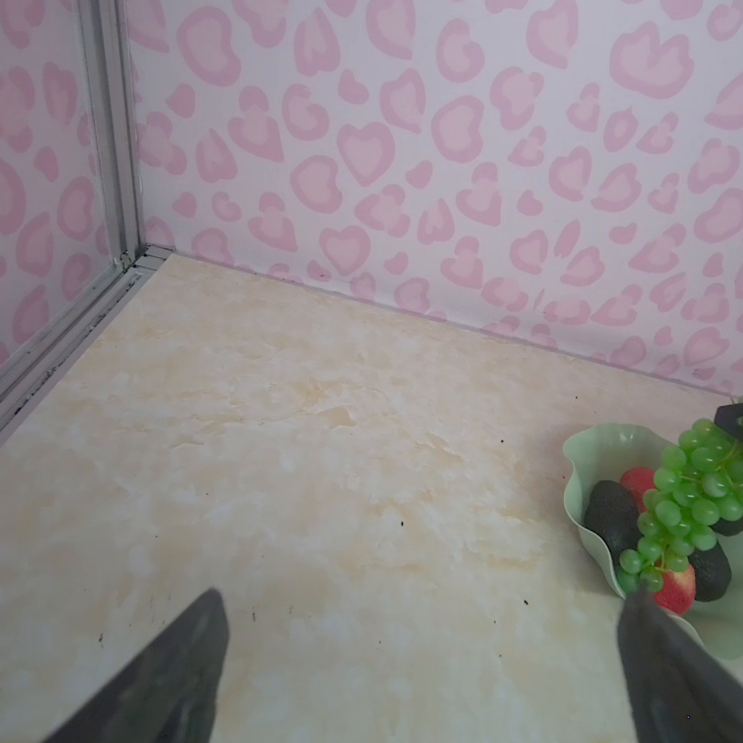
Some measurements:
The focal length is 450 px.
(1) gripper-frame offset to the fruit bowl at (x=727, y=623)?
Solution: right by 27.5 cm / down by 28.5 cm / forward by 19.3 cm
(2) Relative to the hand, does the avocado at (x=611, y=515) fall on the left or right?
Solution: right
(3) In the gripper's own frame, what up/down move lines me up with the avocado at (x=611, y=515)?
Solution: down by 23.0 cm
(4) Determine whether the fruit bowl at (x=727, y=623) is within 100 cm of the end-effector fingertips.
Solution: yes
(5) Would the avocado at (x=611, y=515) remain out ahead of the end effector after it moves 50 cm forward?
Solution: no
